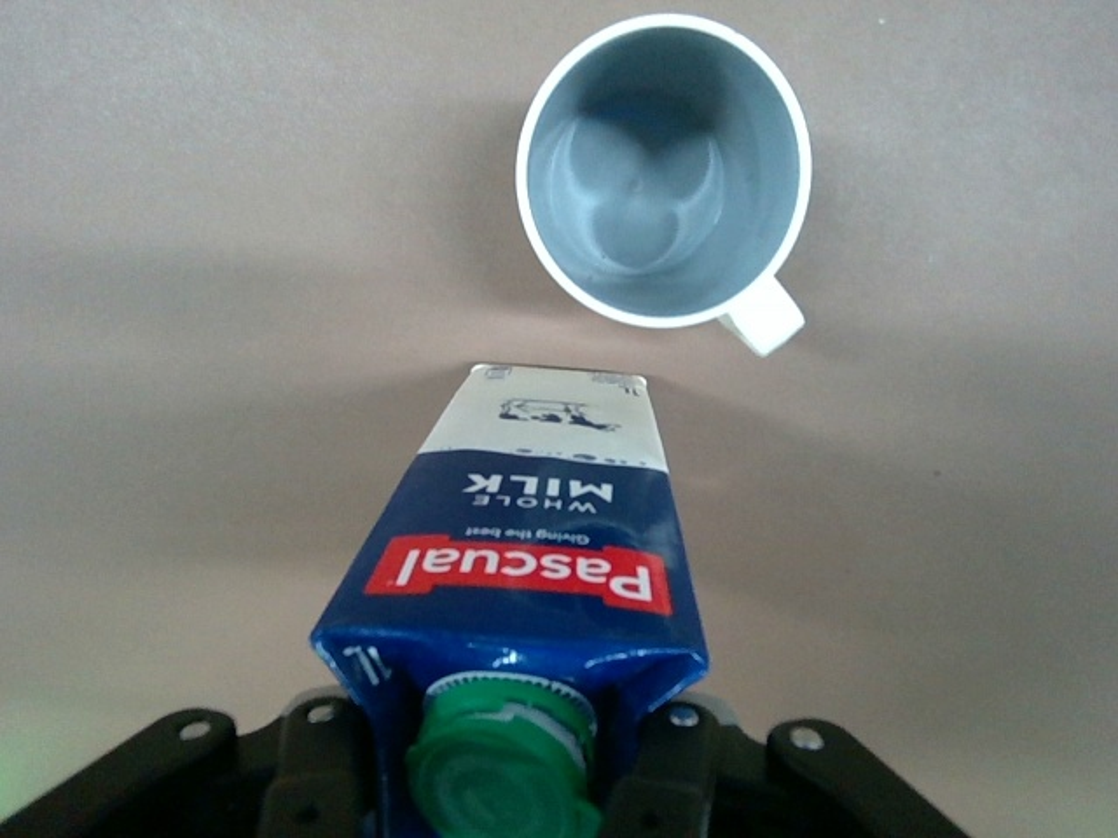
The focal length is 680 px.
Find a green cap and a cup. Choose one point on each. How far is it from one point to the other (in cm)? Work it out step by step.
Green cap: at (502, 751), depth ≈ 11.0 cm
Cup: at (666, 152), depth ≈ 26.9 cm
Offset in the image plane ≈ 17.0 cm
Depth offset = 26.9 - 11.0 = 15.9 cm
Straight-line distance = √(offset in the image plane² + depth offset²) = √(17.0² + 15.9²) = 23.3 cm
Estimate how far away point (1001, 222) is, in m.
0.277
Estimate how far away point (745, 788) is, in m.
0.105
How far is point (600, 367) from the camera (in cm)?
30.1
